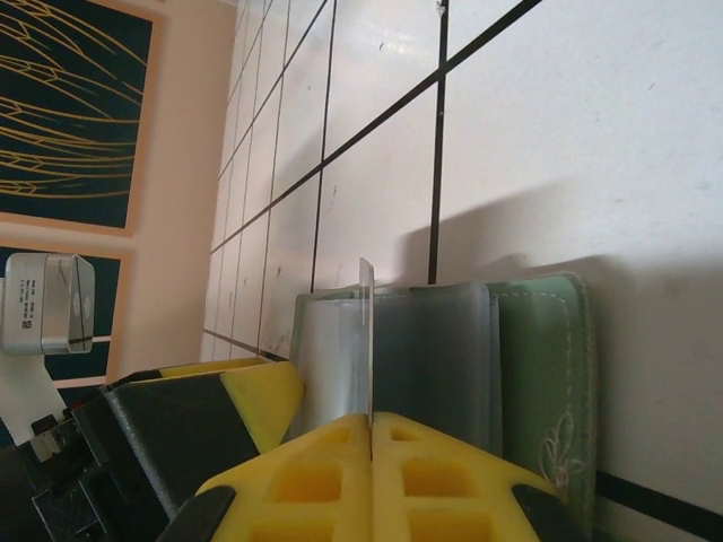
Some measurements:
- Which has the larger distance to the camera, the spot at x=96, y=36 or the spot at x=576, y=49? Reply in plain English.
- It's the spot at x=96, y=36.
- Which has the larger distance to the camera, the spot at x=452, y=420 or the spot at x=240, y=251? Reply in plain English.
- It's the spot at x=240, y=251.
